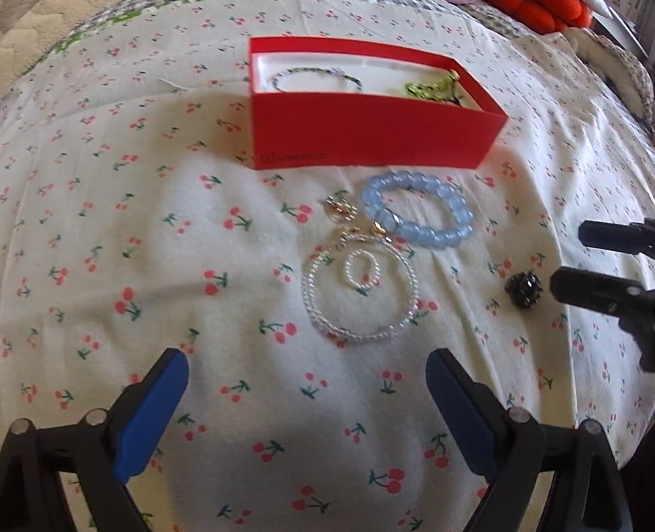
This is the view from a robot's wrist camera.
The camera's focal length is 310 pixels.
In camera coordinates, the spot at column 149, row 383 has a depth of eight centimetres.
In camera coordinates, the red rectangular cardboard box at column 368, row 129 has a depth of seventeen centimetres.
In camera coordinates, the spot at column 490, row 86 has a depth of thirty-one centimetres.
In camera coordinates, the cherry-print bedsheet at column 68, row 233 has a depth of fourteen centimetres.
In camera coordinates, the spot at column 286, row 143 has a depth of seventeen centimetres.
